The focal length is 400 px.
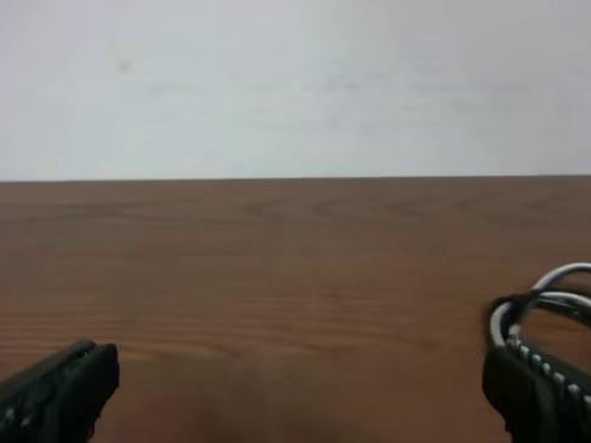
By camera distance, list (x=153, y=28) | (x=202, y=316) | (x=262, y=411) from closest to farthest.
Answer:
(x=262, y=411)
(x=202, y=316)
(x=153, y=28)

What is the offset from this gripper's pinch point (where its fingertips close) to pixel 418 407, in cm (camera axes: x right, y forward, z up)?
(8.6, 18.7, -10.0)

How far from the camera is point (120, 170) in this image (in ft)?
2.020

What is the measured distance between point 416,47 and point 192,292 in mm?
438

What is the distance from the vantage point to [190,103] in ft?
1.880

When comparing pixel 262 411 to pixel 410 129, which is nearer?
pixel 262 411

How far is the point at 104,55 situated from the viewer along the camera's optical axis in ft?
1.765

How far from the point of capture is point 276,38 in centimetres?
53.6

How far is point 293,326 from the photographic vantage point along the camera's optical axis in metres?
0.353

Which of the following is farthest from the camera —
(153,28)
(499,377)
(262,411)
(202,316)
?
(153,28)

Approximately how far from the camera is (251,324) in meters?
0.356

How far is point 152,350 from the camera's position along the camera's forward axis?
1.081ft

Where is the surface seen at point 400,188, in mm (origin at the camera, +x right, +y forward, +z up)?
(159, 602, 49)

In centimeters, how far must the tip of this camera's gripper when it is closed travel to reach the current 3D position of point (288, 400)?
21.6

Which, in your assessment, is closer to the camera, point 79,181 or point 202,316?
point 202,316

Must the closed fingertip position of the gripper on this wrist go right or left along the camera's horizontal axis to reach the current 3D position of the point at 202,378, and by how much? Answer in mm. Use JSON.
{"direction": "left", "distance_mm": 72}

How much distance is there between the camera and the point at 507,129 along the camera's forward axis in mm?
609

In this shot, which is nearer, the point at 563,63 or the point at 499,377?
the point at 499,377

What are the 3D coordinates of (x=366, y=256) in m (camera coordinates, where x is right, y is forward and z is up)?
(0.079, 0.446, -0.039)

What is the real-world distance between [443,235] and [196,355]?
32.0 centimetres

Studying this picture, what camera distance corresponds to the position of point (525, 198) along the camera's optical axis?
57.5cm

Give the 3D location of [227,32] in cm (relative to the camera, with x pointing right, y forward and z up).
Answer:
(-9.0, 53.0, 25.0)

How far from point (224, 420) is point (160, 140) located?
0.438 metres

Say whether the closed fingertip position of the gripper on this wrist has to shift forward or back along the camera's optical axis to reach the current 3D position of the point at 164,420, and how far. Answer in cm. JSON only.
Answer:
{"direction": "forward", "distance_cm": 18.1}

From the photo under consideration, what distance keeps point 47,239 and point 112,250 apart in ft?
0.293

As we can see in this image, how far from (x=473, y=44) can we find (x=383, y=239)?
1.022 feet

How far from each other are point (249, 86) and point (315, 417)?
1.451 ft
